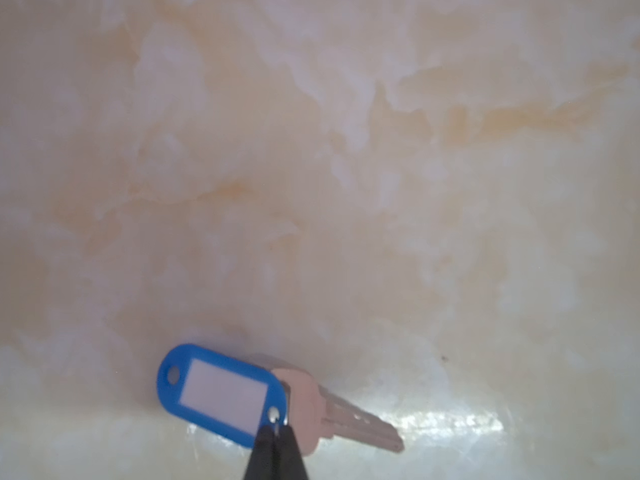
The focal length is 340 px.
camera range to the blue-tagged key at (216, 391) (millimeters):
109
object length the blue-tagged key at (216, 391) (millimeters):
45
